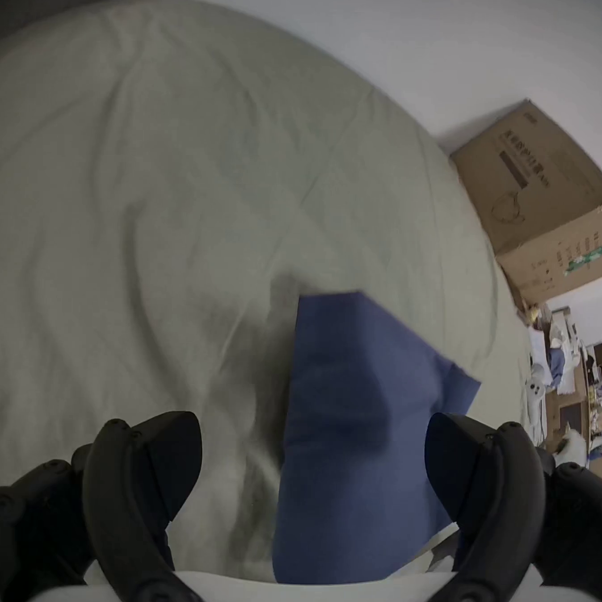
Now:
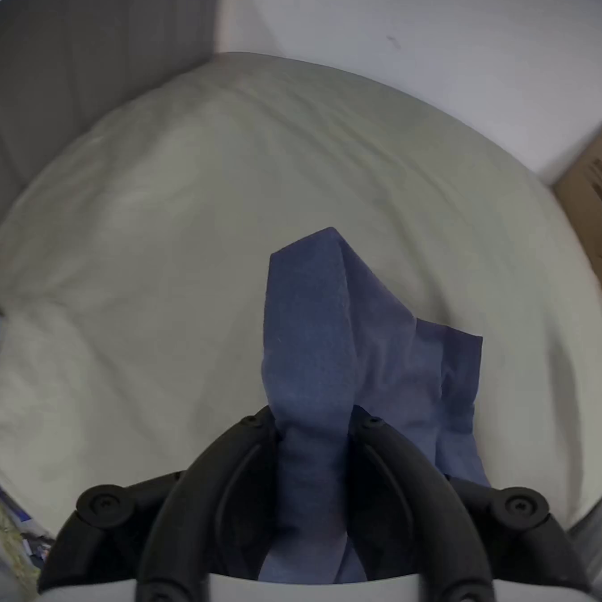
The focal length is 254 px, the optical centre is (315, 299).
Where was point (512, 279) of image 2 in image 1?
[296, 142]
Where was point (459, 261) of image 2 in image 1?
[193, 100]
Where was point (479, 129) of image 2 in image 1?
[371, 77]
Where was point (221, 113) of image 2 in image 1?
out of view
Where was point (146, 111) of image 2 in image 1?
out of view
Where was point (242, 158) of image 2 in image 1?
out of view
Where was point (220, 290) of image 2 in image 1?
out of view
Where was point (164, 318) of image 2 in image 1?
out of view
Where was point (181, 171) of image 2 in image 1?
out of view
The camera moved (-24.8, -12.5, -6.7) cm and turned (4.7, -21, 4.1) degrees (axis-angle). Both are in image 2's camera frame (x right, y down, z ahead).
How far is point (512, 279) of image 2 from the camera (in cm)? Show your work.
In image 1: (296, 142)
Lens distortion: too large to triangulate
Estimated depth ≈ 32.0 cm
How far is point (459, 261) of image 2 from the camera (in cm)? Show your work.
In image 1: (193, 100)
Lens distortion: too large to triangulate
Estimated depth ≈ 29.8 cm
